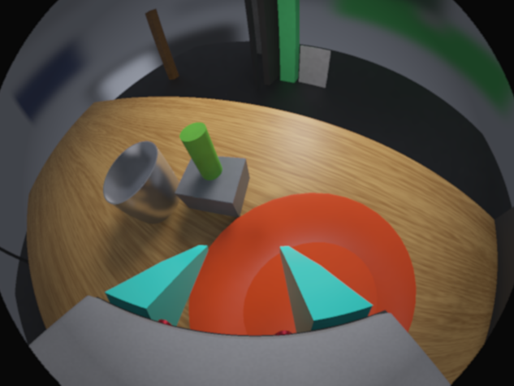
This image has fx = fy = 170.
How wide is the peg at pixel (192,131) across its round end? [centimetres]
2.4
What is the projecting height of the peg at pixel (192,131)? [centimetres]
5.8
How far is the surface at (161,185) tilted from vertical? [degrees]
2
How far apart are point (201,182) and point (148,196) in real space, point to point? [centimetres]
6.0
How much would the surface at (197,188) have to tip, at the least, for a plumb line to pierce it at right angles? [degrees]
0
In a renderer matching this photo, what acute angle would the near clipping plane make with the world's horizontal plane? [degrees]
29
